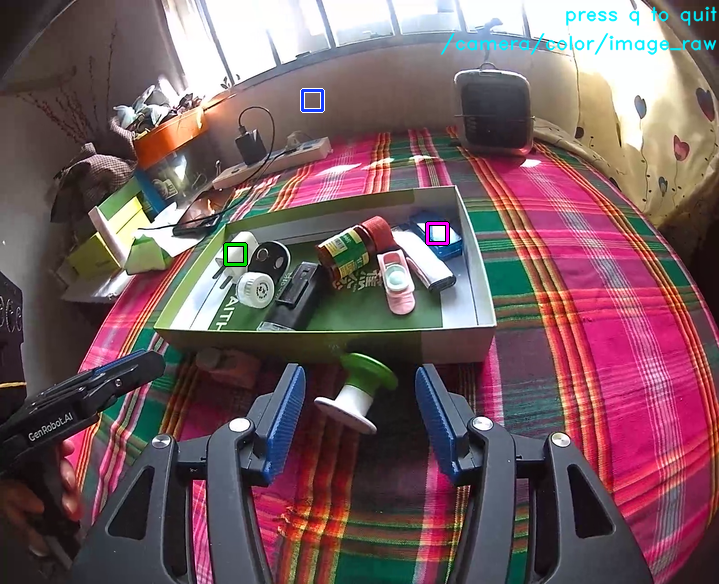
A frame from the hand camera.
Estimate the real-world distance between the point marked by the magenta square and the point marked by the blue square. Best guess: 0.524 m.
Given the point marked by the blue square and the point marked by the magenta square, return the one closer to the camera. the point marked by the magenta square
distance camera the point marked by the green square 0.230 m from the camera.
